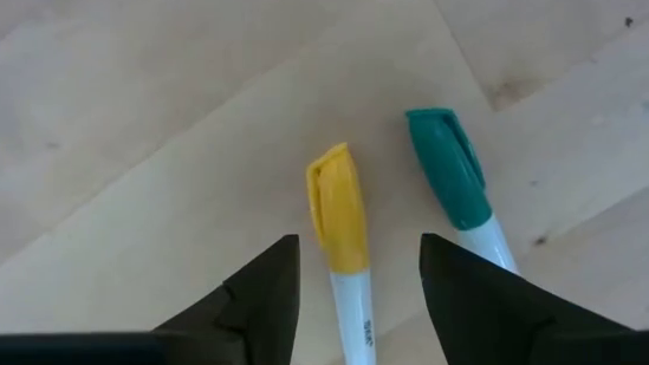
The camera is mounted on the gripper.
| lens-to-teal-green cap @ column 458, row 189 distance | 11 cm |
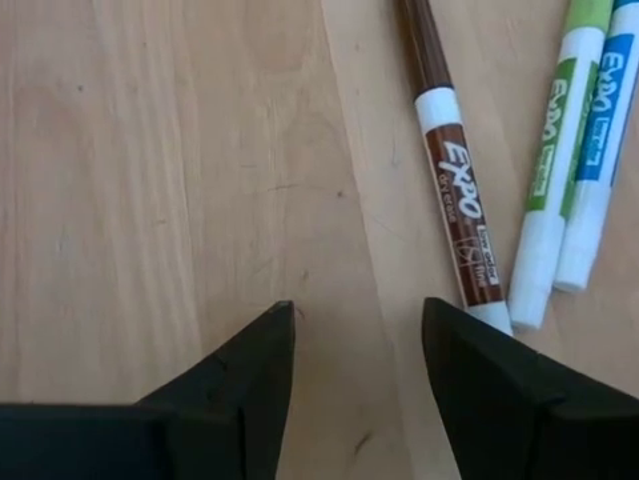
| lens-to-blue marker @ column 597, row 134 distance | 12 cm |
